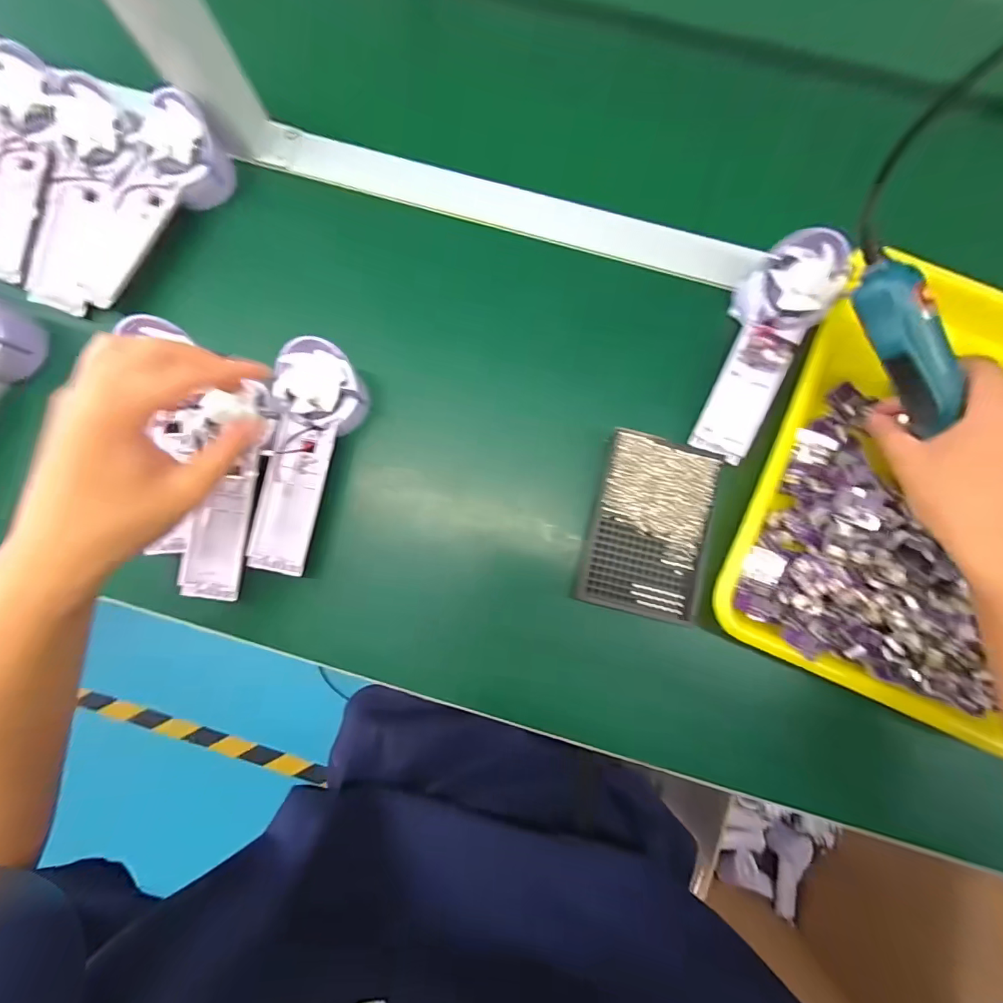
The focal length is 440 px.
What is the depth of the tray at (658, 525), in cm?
34.6
